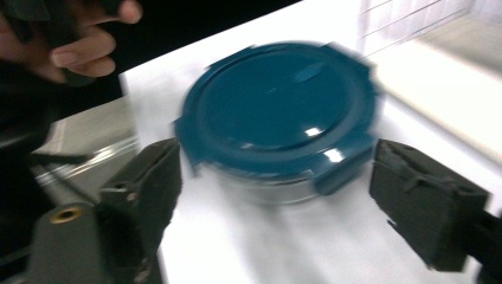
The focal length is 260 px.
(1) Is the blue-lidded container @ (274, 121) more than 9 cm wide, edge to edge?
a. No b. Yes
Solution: b
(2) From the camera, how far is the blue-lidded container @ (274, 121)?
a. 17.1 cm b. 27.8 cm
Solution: a
